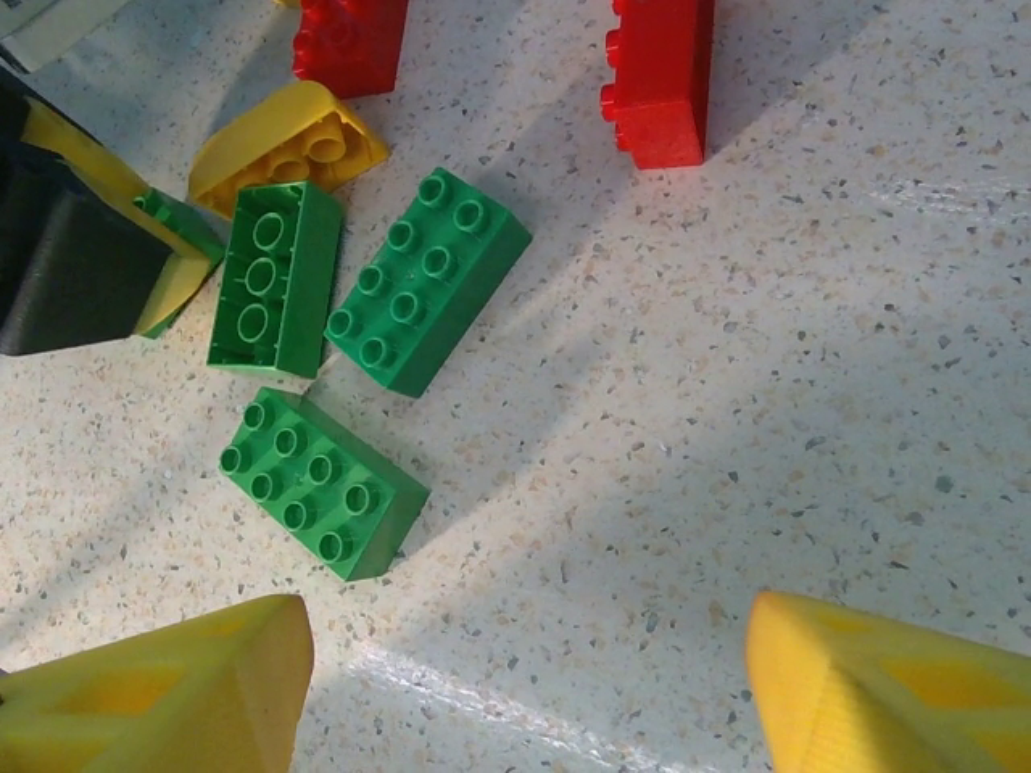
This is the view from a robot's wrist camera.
To pick up the green brick seen at (456, 242), how wide is it across? (Unit: centimeters) -> 3.6
Along its longest axis, how long is the green brick seen at (456, 242)? (Unit: centimeters) -> 6.1
Say the depth of the green brick seen at (456, 242). (Unit: centimeters) -> 18.4
